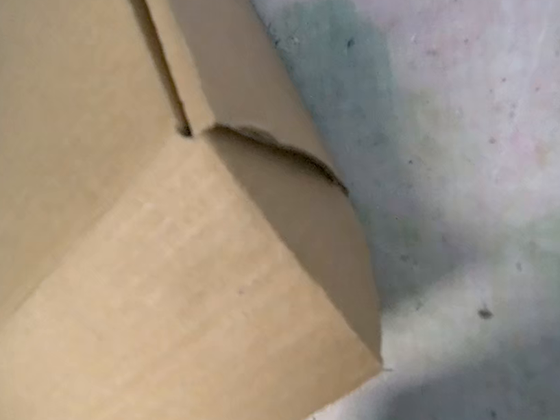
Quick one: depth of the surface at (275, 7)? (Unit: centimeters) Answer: 14.1
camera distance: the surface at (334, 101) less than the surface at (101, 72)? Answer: No
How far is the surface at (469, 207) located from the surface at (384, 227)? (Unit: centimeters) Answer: 2.0
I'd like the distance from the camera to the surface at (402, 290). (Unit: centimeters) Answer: 10.7
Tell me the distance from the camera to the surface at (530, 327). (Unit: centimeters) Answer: 9.1
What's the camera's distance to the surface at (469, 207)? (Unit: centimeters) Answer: 10.1
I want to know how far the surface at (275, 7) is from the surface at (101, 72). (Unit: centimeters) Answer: 6.7
